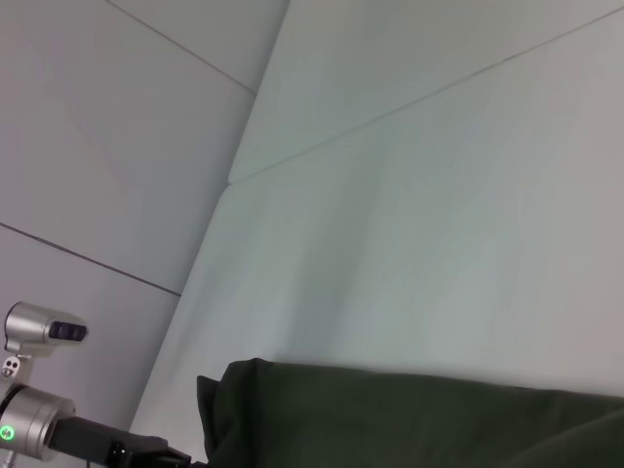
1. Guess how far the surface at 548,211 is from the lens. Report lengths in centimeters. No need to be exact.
40
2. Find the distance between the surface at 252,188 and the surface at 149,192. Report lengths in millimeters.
196
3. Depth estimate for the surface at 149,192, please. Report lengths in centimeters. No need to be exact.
98
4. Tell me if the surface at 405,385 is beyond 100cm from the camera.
No
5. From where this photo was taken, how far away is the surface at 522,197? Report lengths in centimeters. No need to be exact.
42
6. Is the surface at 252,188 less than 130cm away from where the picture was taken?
Yes
